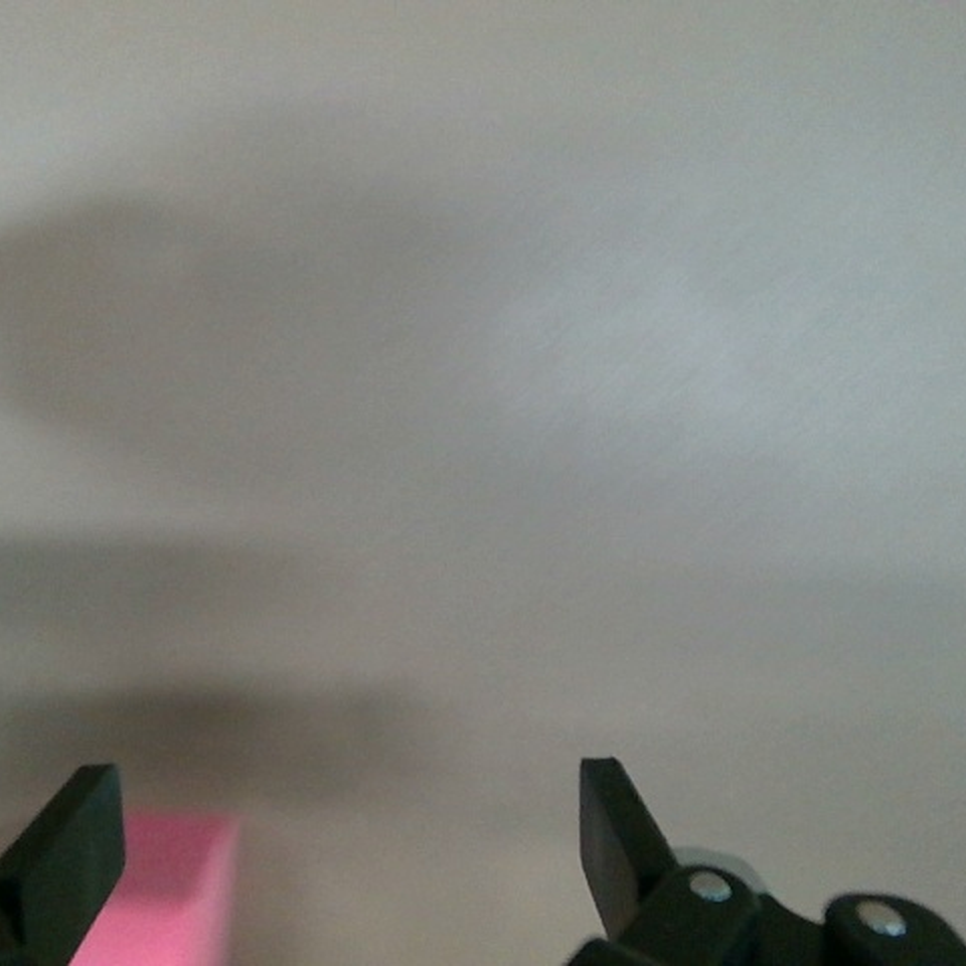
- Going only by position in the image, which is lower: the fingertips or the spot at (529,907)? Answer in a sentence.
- In the image, the spot at (529,907) appears lower than the fingertips.
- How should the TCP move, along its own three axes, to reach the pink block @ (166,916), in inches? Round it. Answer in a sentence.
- Seen from the gripper's frame, the fingertips reach the pink block @ (166,916) by moving 3 in left, 4 in down and 3 in forward.
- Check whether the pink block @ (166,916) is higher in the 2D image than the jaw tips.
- No.
